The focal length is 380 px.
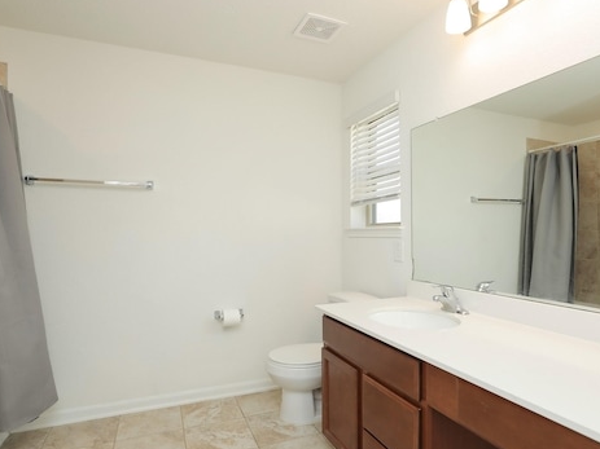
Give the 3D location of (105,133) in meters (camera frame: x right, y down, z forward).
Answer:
(-1.19, -0.56, 2.44)

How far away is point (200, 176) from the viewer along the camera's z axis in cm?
261

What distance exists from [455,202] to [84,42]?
7.77 feet

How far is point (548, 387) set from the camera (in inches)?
34.9

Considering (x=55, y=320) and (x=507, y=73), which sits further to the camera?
(x=55, y=320)

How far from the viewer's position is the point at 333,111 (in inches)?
116

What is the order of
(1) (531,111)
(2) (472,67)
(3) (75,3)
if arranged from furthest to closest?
(3) (75,3) > (2) (472,67) > (1) (531,111)

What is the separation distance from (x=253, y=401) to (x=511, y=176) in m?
2.07

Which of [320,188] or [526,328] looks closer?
[526,328]

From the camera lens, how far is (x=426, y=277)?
1994 millimetres

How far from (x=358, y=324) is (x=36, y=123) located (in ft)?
7.11

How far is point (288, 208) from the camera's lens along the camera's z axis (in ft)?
9.20

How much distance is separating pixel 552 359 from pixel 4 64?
3.00m

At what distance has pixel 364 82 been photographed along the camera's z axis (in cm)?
261

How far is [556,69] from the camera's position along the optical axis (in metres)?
1.34

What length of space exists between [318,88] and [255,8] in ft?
3.20

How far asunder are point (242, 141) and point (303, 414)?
1.82 metres

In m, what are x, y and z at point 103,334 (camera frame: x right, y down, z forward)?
(-1.20, 0.68, 2.42)

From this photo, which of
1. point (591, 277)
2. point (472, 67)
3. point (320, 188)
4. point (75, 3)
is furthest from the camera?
point (320, 188)

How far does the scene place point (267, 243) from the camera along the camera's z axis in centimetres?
275

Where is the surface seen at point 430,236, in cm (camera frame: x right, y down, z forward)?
(71, 6, 200)

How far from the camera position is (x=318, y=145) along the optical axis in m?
2.90
